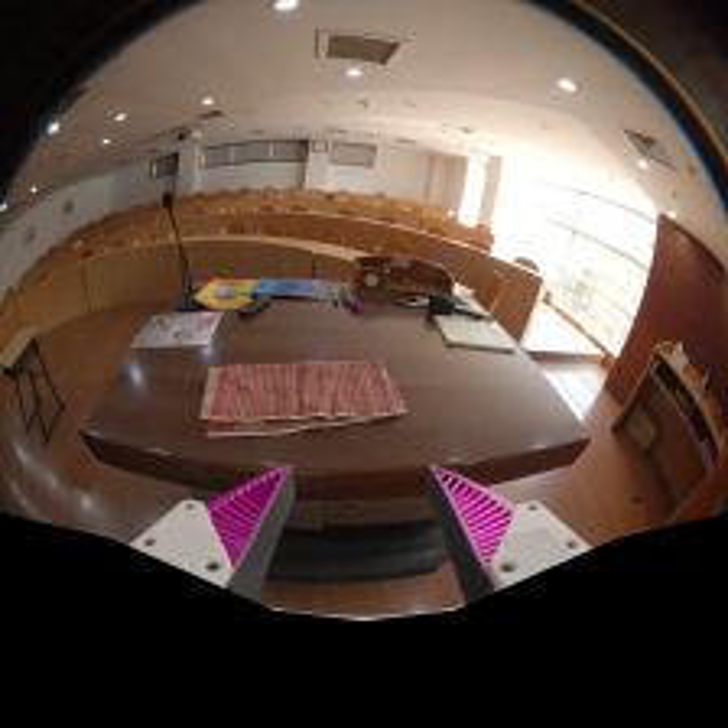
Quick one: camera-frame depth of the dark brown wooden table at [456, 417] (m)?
0.570 metres.

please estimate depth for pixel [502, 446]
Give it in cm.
51.2 centimetres.

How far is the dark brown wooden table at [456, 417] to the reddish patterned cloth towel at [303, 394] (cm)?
31.8 centimetres.

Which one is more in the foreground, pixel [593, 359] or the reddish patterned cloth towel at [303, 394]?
The reddish patterned cloth towel at [303, 394].

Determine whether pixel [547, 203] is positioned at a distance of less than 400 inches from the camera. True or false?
True.

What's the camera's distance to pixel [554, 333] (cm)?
339.1 centimetres.

